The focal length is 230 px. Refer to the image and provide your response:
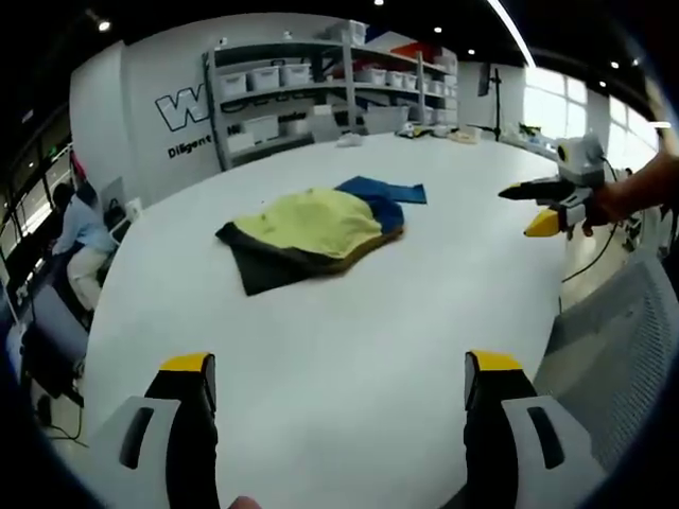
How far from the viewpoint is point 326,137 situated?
207.7 centimetres

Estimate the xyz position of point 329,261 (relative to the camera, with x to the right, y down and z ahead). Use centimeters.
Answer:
(-2.0, 0.9, 30.3)

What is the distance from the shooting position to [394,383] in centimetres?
16.9

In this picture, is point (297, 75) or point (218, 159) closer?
point (297, 75)

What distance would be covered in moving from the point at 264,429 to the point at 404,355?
14.4 centimetres

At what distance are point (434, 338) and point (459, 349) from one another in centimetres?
2.9

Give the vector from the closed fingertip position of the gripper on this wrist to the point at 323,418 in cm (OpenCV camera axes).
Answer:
(-1.5, 8.3, 2.4)

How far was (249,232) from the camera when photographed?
36.5 centimetres

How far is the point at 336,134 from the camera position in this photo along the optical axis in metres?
2.165

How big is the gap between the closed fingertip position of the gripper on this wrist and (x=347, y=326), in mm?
103

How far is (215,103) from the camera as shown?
4.598 ft

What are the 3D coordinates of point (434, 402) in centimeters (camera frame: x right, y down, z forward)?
(7.6, 12.4, 14.9)

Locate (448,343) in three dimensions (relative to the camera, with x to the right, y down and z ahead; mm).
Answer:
(102, 87, 193)

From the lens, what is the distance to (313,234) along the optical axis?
0.355 metres

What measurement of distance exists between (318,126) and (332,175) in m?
1.810

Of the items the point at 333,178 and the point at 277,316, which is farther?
the point at 333,178

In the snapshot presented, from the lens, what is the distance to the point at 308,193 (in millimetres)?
402

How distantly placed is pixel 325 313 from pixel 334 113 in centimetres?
321.0

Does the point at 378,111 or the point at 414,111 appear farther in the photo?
the point at 414,111

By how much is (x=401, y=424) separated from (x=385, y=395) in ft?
0.102

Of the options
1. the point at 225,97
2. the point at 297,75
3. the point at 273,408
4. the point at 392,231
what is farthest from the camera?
the point at 297,75

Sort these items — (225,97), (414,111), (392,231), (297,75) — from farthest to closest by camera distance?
(414,111) → (297,75) → (225,97) → (392,231)

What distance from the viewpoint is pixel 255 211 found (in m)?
0.474

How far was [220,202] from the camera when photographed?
1.861ft

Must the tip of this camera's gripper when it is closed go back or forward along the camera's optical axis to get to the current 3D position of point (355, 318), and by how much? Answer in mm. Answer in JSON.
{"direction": "forward", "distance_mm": 108}

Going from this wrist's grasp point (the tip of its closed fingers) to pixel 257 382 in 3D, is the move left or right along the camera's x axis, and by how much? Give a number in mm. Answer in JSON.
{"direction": "left", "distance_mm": 79}

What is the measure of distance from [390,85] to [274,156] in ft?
8.467
